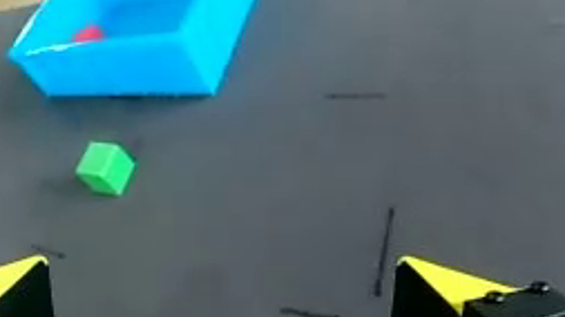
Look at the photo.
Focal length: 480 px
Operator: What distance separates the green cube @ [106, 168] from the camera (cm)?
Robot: roughly 35.8 cm
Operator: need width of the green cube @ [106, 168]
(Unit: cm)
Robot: roughly 4.6 cm
